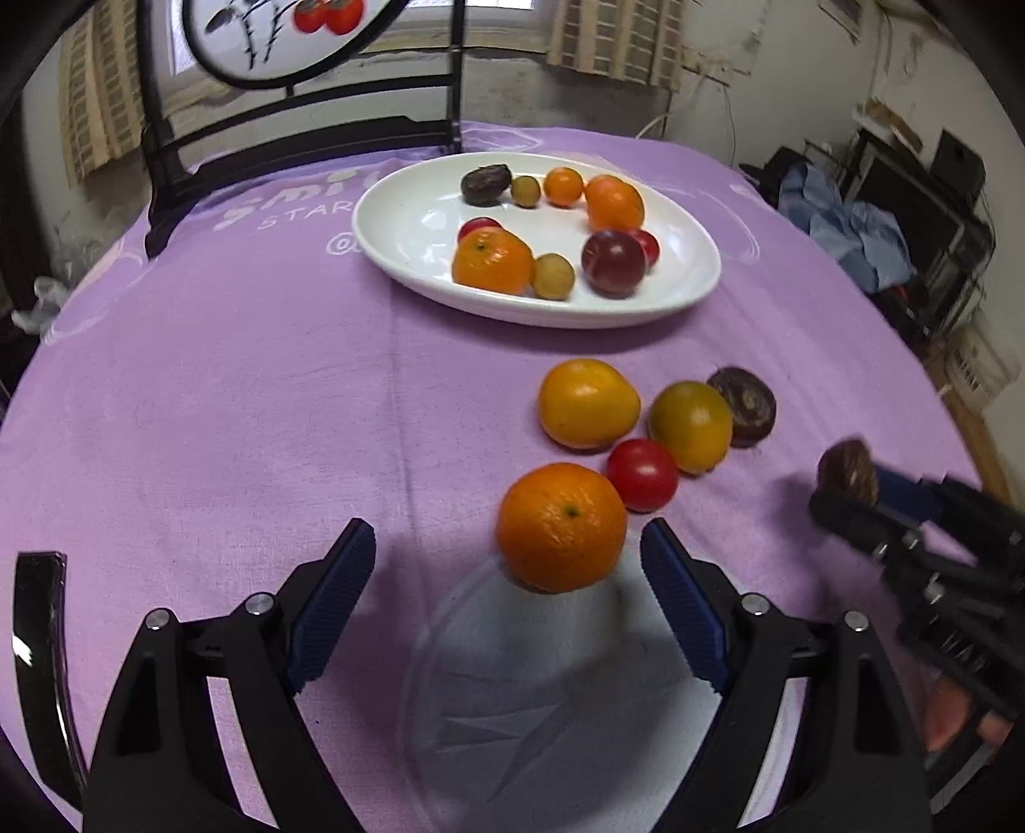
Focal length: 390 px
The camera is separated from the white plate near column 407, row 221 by 10 inches.
